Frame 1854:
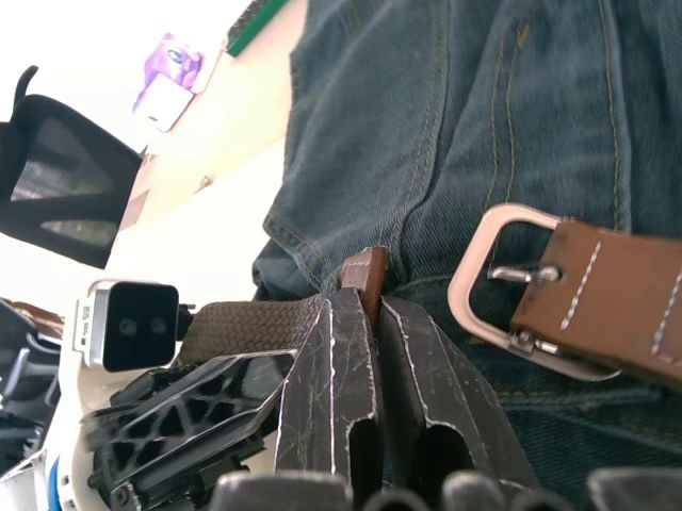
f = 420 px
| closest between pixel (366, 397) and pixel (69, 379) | pixel (366, 397) |
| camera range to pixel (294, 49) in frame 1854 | 35.3 centimetres |
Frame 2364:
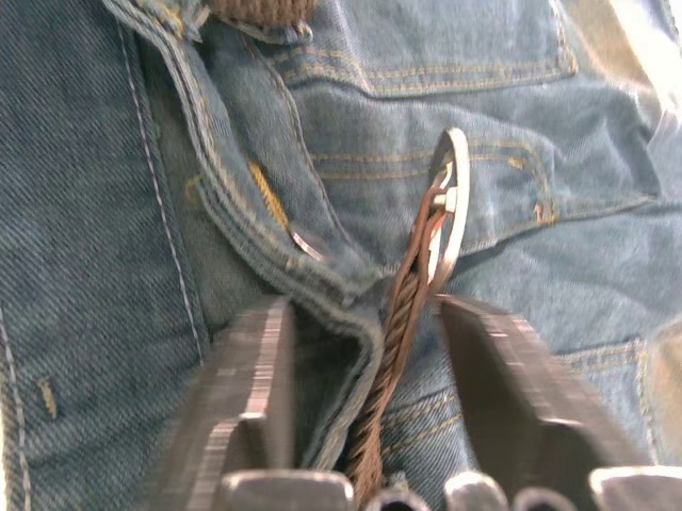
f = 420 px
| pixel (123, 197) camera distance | 9.9 centimetres |
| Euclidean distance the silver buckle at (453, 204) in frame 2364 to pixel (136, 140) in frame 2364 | 7.9 centimetres |
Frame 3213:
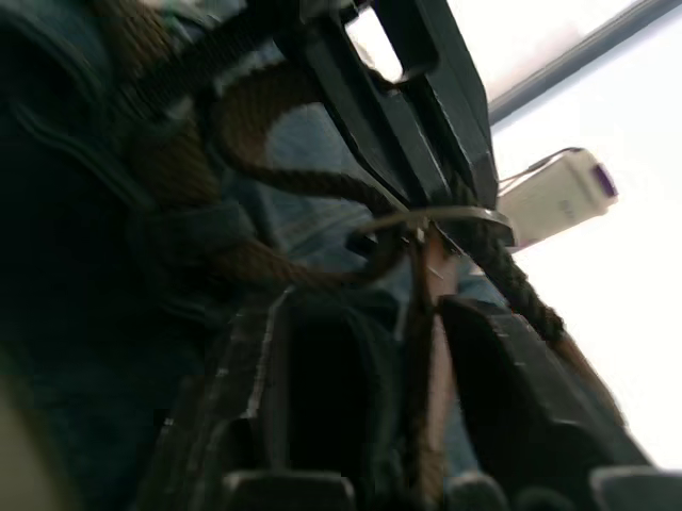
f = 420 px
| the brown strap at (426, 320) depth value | 10.0 centimetres |
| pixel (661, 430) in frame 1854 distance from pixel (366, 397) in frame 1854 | 7.4 centimetres |
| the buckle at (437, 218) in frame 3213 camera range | 10.7 centimetres |
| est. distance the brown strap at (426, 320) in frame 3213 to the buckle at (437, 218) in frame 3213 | 2.6 centimetres |
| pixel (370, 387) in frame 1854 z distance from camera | 6.3 centimetres |
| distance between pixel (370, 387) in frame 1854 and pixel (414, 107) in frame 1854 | 16.9 centimetres |
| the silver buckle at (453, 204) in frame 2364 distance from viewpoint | 10.0 centimetres |
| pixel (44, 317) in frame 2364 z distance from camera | 8.6 centimetres |
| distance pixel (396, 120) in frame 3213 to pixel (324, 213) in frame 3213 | 11.0 centimetres |
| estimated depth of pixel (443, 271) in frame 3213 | 11.5 centimetres |
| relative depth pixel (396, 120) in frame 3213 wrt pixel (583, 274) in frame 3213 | -65.0 centimetres |
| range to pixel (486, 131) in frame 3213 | 10.7 centimetres |
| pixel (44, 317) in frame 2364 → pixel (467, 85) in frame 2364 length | 16.7 centimetres |
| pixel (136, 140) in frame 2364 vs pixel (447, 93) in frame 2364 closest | pixel (136, 140) in frame 2364 |
